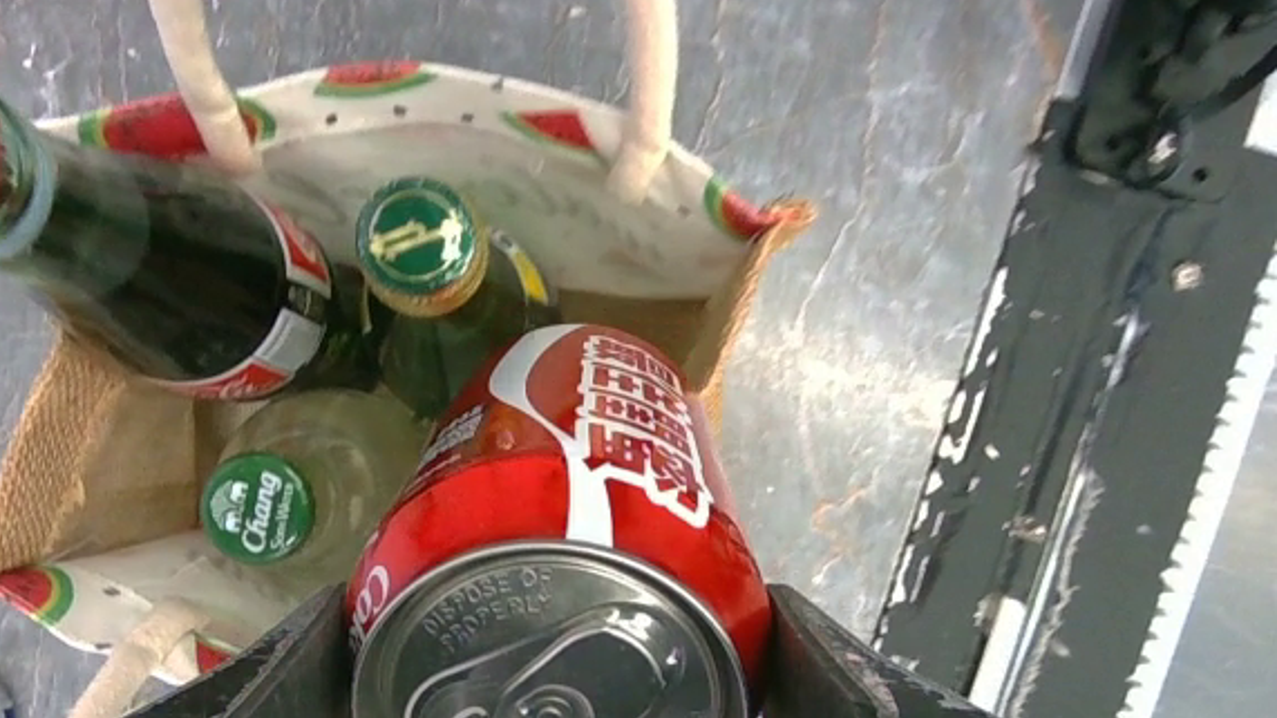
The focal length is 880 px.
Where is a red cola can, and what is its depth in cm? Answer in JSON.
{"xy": [557, 607], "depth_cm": 11.1}
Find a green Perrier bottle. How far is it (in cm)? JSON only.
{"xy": [464, 289], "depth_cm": 18.7}
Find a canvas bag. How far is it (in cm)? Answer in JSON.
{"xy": [647, 249], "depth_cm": 28.6}
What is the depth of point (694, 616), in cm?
11.2
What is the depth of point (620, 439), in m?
0.129
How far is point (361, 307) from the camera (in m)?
0.266
